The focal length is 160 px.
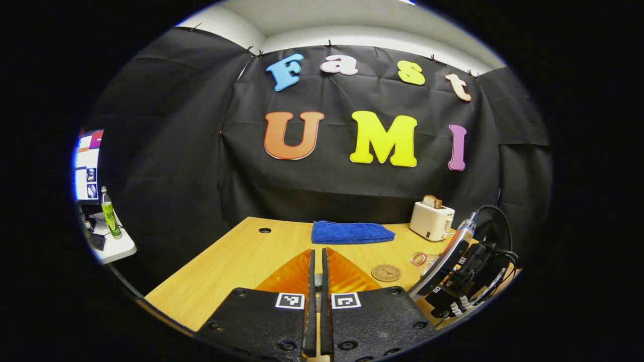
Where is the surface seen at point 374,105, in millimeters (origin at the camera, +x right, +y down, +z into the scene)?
(275, -463, 713)

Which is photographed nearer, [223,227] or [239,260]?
[239,260]

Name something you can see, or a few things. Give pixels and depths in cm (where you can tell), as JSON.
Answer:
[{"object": "green bottle", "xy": [109, 220]}, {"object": "coaster", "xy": [386, 273], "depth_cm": 36.2}, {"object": "wooden table", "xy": [241, 256], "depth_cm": 39.0}, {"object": "folded blue towel", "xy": [351, 232], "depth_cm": 59.5}, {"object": "white toaster", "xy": [431, 220], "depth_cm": 54.6}]

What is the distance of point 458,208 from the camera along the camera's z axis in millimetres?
690

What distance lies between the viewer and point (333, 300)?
0.060 metres

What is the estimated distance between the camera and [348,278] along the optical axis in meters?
0.088

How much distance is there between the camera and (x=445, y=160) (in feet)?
2.191

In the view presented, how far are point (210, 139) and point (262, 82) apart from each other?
1.709ft

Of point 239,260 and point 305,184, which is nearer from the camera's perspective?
point 239,260

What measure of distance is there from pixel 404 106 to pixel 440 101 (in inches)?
11.35

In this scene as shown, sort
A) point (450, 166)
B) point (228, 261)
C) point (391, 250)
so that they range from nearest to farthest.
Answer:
point (228, 261) < point (391, 250) < point (450, 166)

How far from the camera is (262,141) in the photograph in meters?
0.766

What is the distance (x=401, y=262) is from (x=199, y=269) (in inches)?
23.31

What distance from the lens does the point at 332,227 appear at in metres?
0.635

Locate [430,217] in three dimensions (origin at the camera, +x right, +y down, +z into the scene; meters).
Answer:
(0.464, 0.165, 0.557)

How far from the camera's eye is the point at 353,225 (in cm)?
66.2

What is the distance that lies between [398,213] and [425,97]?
78.1 cm

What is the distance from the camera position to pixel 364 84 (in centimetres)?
71.4
